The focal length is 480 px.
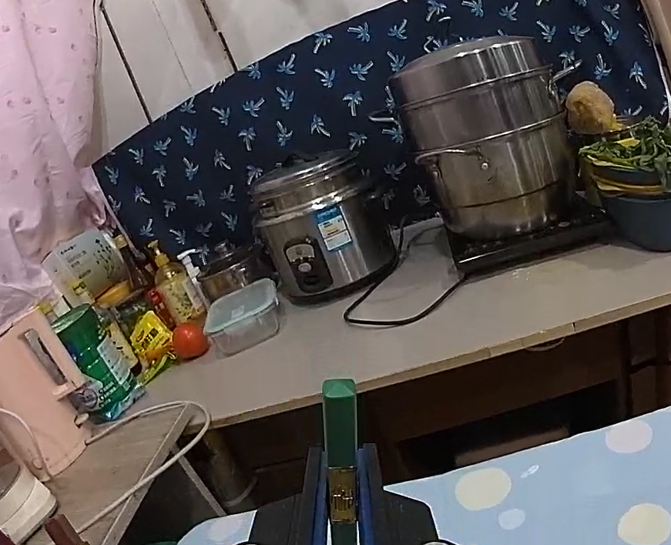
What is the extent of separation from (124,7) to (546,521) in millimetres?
1489

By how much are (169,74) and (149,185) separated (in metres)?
0.318

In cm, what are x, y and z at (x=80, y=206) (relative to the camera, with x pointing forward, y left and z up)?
(115.0, 68.0, 19.9)

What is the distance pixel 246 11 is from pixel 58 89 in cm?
52.2

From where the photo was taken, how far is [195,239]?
128.3cm

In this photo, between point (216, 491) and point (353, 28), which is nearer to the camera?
point (216, 491)

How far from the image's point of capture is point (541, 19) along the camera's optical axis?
92.3cm

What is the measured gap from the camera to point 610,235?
73.0cm

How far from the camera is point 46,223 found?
102.8 centimetres

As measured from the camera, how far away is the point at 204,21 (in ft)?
3.711

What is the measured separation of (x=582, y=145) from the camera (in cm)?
76.7

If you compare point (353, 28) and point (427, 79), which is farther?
point (353, 28)

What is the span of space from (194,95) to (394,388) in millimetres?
953

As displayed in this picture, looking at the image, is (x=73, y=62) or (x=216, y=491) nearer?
(x=216, y=491)

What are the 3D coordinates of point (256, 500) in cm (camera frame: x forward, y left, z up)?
(88.3, 16.3, -45.9)

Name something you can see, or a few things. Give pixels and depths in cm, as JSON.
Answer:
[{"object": "green chopstick", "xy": [340, 437], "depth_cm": 9.8}]

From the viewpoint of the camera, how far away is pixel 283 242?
0.903 meters

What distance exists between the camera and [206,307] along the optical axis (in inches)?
44.17
